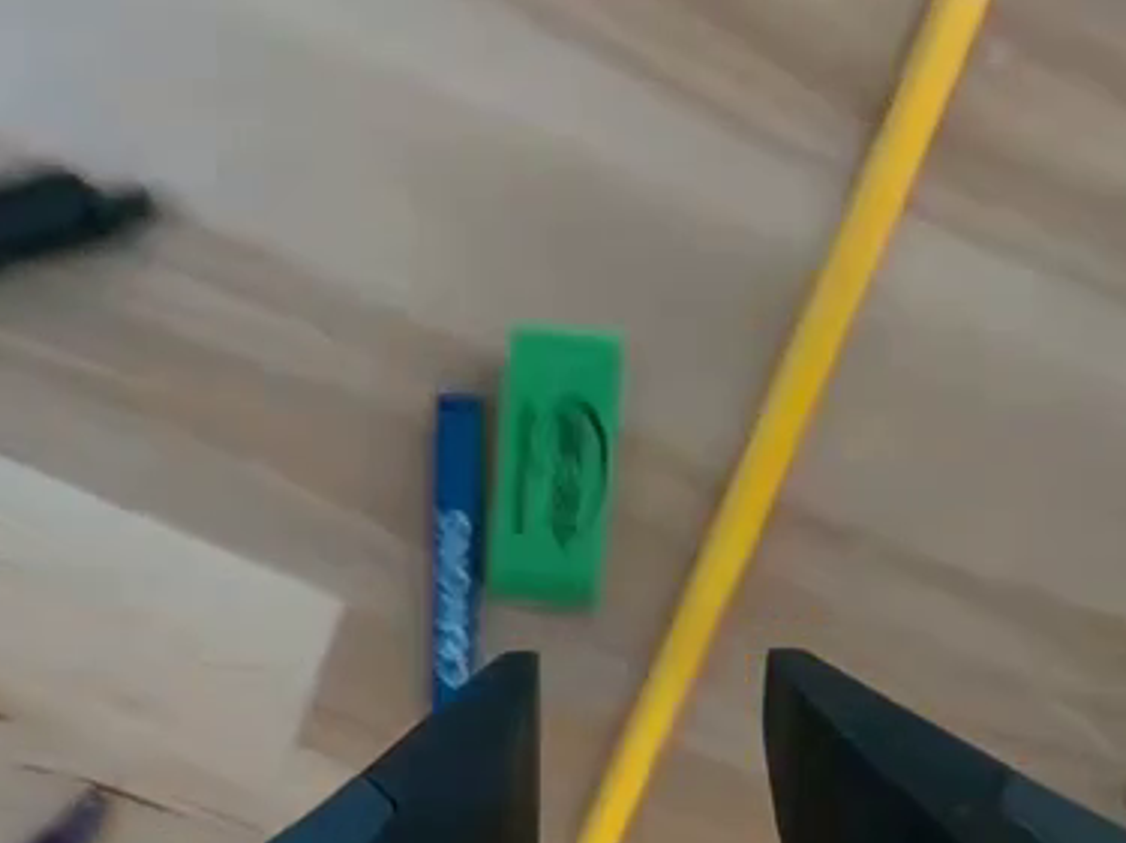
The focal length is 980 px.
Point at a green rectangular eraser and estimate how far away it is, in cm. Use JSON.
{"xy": [547, 523], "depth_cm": 16.8}
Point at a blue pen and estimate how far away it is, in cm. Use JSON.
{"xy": [463, 412], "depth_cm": 16.5}
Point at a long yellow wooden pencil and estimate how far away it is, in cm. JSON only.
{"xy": [770, 472], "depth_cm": 17.1}
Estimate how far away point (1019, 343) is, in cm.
16.4
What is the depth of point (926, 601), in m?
0.176
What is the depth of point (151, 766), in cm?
19.2
